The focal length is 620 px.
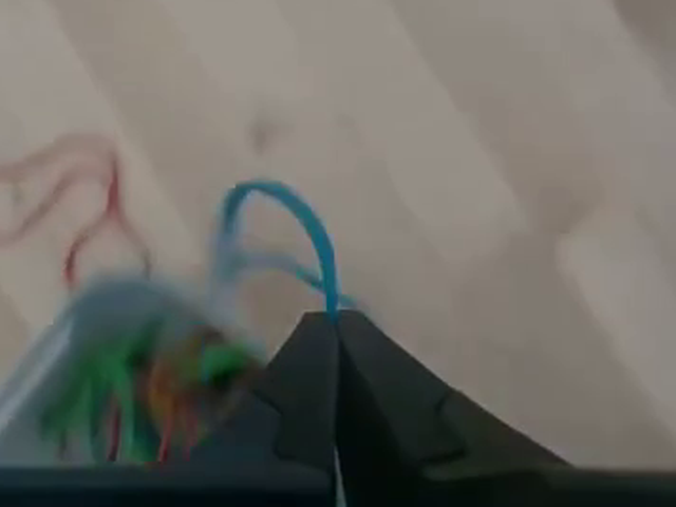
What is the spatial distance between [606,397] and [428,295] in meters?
0.099

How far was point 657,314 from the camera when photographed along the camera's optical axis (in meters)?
0.316

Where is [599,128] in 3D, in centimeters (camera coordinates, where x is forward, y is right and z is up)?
(31.3, 12.5, 6.1)

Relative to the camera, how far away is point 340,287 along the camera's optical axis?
298 millimetres

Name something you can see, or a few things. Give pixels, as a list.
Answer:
- blue rubber band [276, 225]

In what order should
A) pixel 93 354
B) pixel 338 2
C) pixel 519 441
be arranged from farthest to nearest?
pixel 338 2
pixel 93 354
pixel 519 441

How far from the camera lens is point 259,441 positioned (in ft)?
0.206

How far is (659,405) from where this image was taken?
316 millimetres

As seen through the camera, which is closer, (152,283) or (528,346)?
(152,283)

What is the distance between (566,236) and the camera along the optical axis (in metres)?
0.311

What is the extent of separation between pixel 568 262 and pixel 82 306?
23.3cm

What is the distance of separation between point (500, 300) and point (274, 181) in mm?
123

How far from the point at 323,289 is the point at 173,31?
14.4cm

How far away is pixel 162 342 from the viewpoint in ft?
0.922

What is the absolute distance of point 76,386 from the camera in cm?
27.6

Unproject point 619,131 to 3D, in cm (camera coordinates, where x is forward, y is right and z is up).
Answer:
(31.4, 13.5, 5.9)

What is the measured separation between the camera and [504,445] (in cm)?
6.5

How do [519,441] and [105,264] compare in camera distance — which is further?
[105,264]
